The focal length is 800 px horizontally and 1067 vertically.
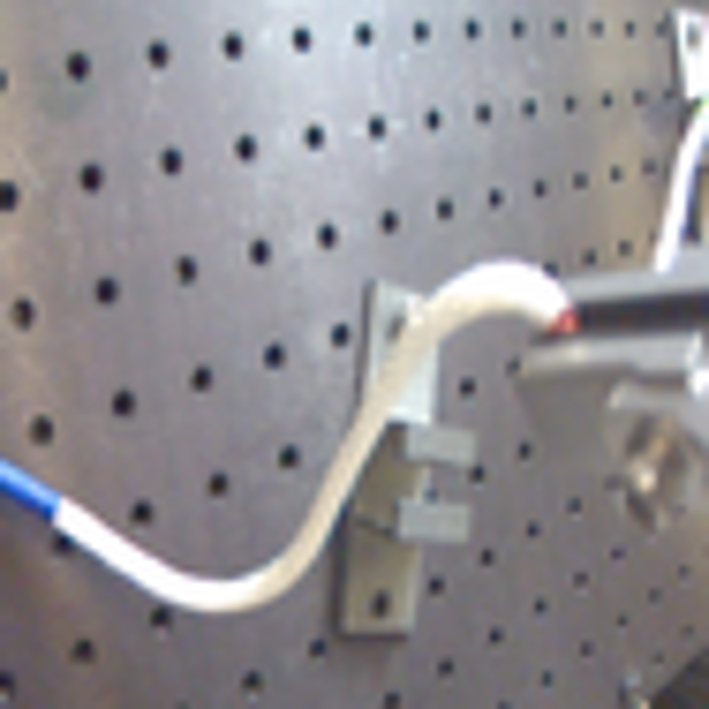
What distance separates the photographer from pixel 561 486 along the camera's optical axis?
0.315 m

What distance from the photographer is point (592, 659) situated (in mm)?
327

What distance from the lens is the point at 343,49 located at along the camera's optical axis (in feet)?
0.851

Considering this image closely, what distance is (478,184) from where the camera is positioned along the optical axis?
29.1 centimetres

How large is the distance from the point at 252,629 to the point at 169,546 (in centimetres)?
3.5

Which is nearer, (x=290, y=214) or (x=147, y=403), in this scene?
(x=147, y=403)

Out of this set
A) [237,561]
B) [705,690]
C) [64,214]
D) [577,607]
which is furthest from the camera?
[705,690]

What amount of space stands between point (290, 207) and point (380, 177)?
3.6 cm

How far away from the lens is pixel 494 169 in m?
0.295

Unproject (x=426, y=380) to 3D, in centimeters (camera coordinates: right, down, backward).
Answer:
(2.5, 0.7, -27.4)

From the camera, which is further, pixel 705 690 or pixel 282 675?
pixel 705 690

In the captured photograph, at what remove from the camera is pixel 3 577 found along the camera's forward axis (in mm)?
201

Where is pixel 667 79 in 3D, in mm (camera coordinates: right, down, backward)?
(152, -101, -357)

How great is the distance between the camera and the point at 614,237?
0.333 meters

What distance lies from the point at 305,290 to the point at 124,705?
11.2 cm

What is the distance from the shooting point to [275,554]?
0.247m

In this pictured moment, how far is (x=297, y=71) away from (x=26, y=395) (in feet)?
0.376

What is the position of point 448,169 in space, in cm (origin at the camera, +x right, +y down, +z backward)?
(3.4, -5.0, -28.3)

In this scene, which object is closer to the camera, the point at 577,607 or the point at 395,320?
the point at 395,320

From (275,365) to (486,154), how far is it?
0.333ft

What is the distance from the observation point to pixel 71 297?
21.2 cm

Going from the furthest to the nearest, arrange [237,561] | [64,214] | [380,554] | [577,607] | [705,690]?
[705,690], [577,607], [380,554], [237,561], [64,214]

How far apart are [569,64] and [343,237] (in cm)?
12.8
